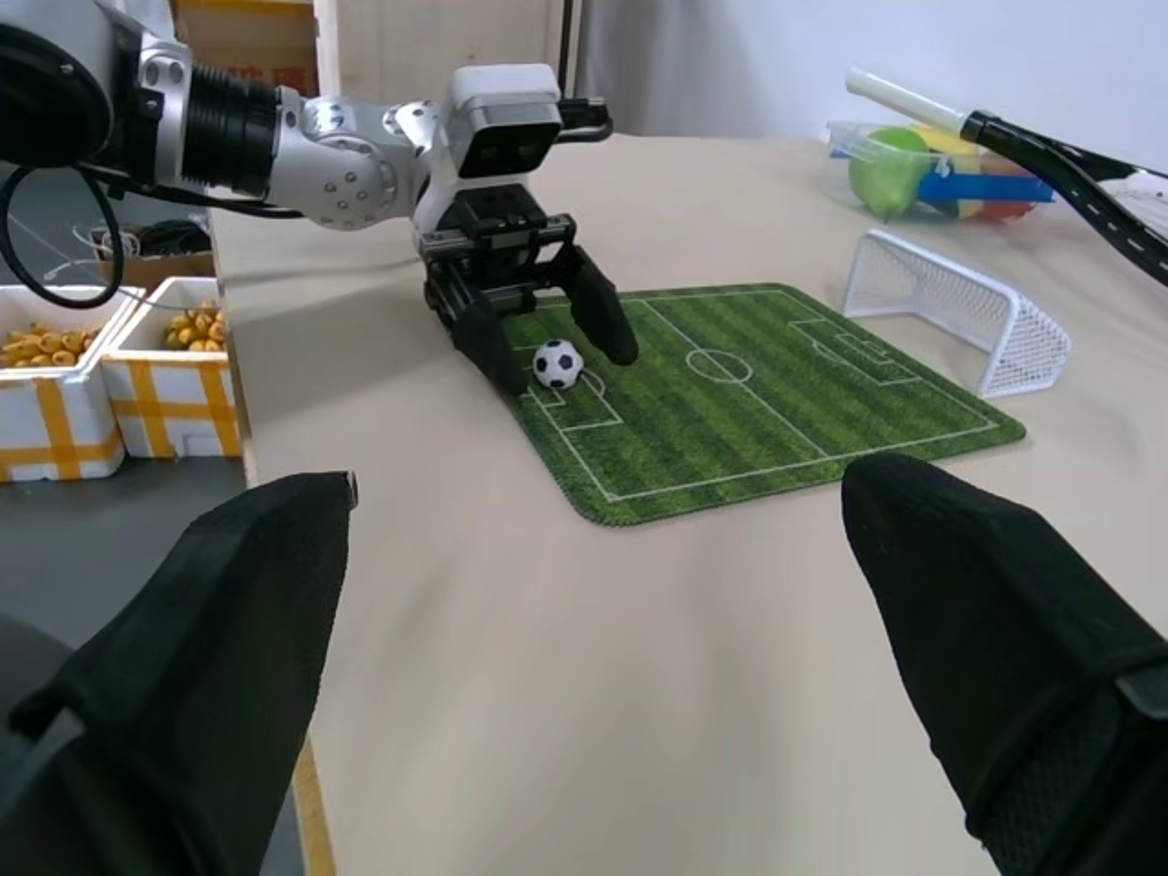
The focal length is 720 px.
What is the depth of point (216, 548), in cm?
7.1
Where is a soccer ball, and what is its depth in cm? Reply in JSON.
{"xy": [557, 364], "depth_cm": 32.6}
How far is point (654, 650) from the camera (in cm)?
20.8
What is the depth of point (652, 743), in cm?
18.2
